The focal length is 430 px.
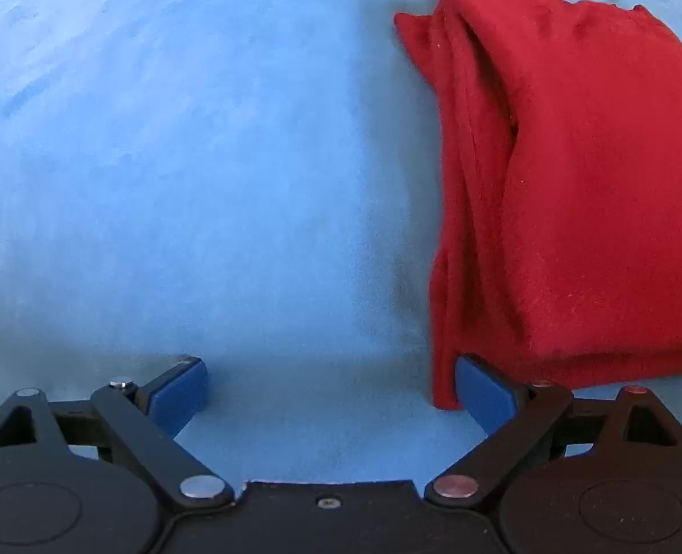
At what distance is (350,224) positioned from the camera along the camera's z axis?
160 millimetres

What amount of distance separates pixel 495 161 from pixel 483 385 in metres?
0.09

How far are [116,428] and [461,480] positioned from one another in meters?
0.07

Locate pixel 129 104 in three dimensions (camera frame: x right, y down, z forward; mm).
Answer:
(-114, -93, 194)

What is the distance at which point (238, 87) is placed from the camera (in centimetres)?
19.9

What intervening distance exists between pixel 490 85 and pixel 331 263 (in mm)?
115

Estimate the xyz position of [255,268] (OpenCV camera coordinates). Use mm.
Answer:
(-31, -3, 151)

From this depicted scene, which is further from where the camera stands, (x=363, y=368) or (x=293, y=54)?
(x=293, y=54)

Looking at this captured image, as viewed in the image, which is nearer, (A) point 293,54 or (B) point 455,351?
(B) point 455,351

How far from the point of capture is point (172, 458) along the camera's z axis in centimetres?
6.6

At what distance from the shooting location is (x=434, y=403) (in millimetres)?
134

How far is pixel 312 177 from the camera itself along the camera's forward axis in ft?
0.56

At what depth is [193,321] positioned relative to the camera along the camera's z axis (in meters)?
0.14

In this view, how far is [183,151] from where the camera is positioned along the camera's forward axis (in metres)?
0.18

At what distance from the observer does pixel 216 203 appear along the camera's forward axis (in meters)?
0.16

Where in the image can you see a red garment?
(605, 188)

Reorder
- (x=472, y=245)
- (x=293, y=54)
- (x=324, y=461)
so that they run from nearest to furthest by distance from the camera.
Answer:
(x=324, y=461) < (x=472, y=245) < (x=293, y=54)

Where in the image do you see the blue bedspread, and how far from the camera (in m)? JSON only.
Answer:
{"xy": [160, 153], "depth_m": 0.178}

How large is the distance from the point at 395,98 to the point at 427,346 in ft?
0.41
